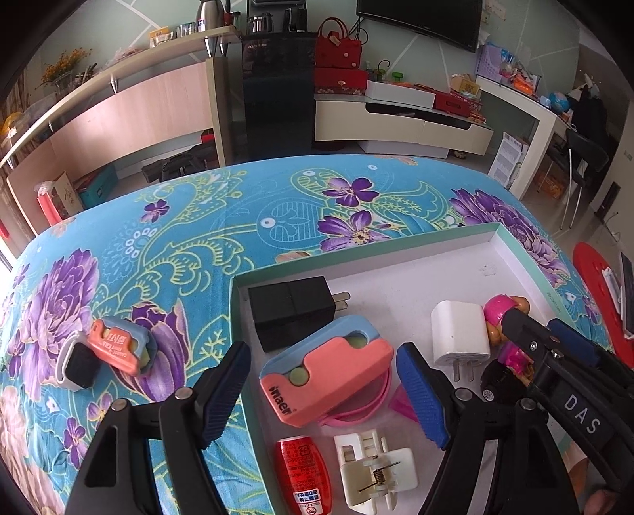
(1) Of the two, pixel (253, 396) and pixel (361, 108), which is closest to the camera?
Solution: Pixel (253, 396).
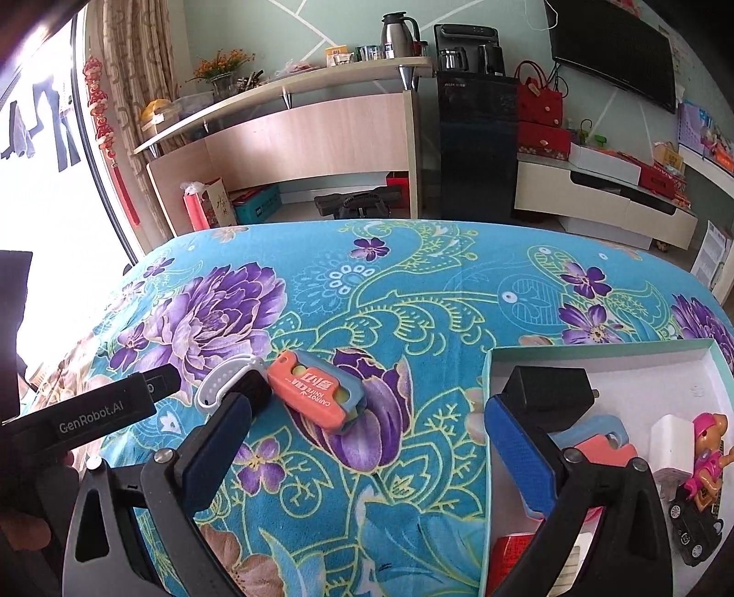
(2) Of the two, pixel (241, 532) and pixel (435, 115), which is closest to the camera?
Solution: Pixel (241, 532).
